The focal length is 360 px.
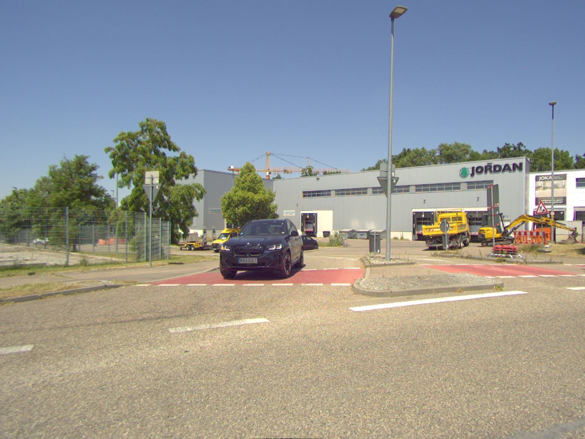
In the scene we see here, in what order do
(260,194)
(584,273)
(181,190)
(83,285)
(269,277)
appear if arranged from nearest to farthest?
(83,285) < (269,277) < (584,273) < (181,190) < (260,194)

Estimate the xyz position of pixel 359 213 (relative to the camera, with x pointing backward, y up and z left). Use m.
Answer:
(-63.14, 0.95, -11.73)

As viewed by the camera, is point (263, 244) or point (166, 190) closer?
point (263, 244)

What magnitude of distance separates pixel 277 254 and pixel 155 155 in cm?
1792

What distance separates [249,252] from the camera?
961 centimetres

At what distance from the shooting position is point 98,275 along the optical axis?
9308mm

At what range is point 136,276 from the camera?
9462mm

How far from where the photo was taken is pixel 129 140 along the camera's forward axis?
24.5m

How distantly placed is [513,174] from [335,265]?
156 feet

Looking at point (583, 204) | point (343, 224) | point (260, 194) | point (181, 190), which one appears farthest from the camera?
point (343, 224)

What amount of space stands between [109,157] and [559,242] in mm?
30200

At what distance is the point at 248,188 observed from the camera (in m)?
39.3

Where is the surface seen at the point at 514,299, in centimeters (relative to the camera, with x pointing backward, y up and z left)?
(-662, -141, -408)

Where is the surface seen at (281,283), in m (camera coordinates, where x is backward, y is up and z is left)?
(-8.29, -1.41, 0.25)

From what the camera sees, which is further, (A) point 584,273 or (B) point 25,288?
(A) point 584,273

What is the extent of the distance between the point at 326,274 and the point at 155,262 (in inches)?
270

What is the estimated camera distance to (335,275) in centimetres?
960

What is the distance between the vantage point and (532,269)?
10777 millimetres

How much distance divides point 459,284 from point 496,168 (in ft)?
164

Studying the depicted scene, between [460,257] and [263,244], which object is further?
[460,257]

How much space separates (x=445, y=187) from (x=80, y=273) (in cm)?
5347

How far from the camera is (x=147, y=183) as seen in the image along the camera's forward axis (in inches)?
514

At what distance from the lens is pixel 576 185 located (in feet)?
160
